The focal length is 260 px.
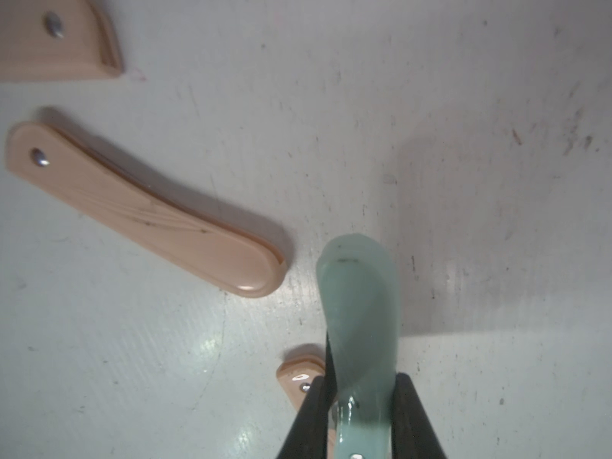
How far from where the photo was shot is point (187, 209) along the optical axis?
0.340ft

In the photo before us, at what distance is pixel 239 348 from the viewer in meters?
0.12

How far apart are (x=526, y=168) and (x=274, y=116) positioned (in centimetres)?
8.7

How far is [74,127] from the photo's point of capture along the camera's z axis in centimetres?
10.2

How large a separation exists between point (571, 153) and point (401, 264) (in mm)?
65

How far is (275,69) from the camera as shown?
0.08 m

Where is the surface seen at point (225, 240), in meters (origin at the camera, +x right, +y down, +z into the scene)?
(-0.028, 0.004, 0.095)

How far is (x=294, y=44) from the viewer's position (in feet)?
0.27

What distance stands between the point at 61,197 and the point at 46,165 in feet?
0.03

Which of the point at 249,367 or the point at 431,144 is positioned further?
the point at 249,367

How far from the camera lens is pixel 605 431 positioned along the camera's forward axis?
102 mm

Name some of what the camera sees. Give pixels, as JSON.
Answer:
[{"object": "glossy pale-teal knife", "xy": [358, 310]}]

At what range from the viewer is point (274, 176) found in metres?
0.09

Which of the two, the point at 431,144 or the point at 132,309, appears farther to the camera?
the point at 132,309

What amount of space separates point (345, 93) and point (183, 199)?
69mm

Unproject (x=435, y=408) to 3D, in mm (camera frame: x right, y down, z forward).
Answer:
(62, 79, 113)

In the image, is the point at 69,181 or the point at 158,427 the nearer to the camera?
the point at 69,181

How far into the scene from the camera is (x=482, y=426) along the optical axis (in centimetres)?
11.2
